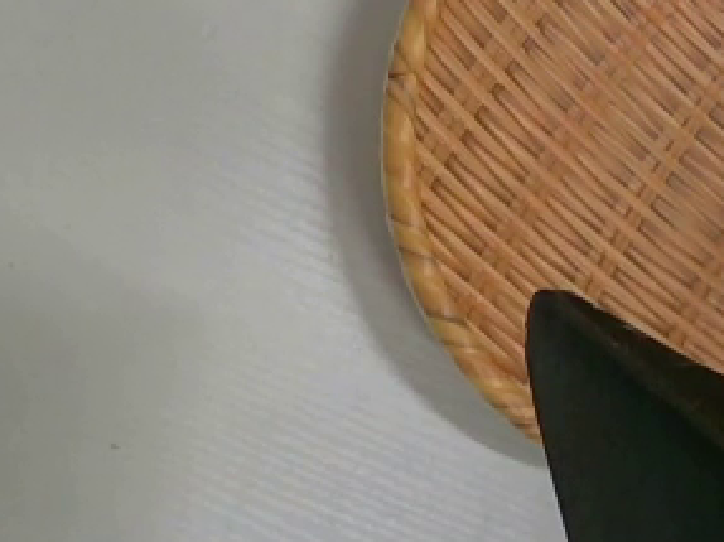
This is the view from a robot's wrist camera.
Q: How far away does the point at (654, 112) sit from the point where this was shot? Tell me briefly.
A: Roughly 26 centimeters from the viewpoint.
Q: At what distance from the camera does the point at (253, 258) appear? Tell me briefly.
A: 24 centimeters, roughly.
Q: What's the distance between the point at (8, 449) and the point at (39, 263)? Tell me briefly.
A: About 4 centimeters apart.
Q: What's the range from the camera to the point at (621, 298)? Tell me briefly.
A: Roughly 26 centimeters from the viewpoint.
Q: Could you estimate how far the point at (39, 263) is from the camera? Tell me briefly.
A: About 23 centimeters from the camera.
